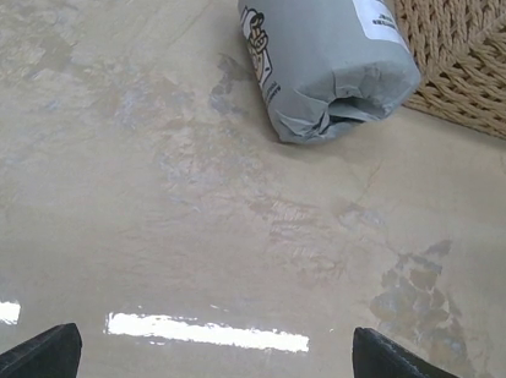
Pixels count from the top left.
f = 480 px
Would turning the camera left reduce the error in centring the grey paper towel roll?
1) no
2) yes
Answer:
1
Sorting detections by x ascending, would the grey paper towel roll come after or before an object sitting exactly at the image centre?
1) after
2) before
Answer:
1
